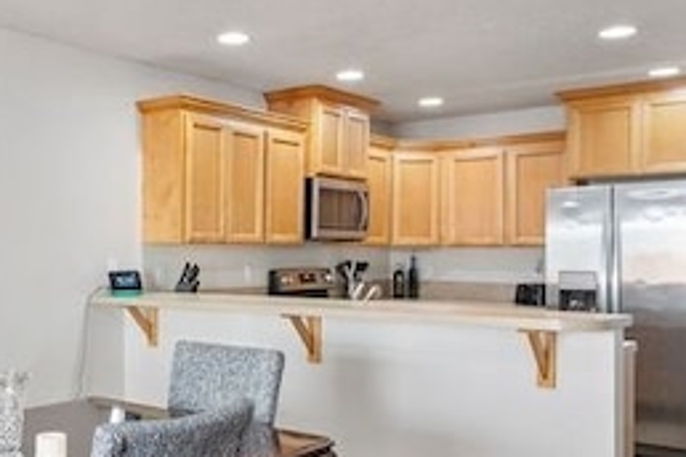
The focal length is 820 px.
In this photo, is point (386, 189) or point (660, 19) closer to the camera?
point (660, 19)

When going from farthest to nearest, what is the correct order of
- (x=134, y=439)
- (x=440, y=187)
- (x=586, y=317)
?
(x=440, y=187)
(x=586, y=317)
(x=134, y=439)

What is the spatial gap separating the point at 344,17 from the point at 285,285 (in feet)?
7.34

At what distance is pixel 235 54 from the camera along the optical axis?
4533 millimetres

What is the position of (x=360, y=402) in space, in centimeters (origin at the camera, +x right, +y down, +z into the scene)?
(6, 80, 381)

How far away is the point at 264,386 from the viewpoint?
8.76 ft

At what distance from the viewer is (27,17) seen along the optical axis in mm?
3650

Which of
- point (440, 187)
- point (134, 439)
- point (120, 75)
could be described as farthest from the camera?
point (440, 187)

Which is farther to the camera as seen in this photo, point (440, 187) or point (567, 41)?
point (440, 187)

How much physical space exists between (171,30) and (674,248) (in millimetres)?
3255

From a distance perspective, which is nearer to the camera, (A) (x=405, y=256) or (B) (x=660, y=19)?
(B) (x=660, y=19)

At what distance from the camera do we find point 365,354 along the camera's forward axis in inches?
150

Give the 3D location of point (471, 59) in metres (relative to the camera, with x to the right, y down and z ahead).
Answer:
(0.67, -0.94, 4.91)

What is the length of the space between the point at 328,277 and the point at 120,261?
207cm

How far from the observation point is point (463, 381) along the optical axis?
11.8 ft

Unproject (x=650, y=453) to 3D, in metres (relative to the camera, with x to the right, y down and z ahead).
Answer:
(1.81, 1.39, 5.52)

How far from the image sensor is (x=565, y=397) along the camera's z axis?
11.2 ft

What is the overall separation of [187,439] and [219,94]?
3945 millimetres

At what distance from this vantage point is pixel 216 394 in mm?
2740

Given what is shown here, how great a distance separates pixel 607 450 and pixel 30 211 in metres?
2.77

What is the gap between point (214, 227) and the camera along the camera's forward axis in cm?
475

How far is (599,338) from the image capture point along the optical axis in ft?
10.9

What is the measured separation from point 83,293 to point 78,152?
77 centimetres
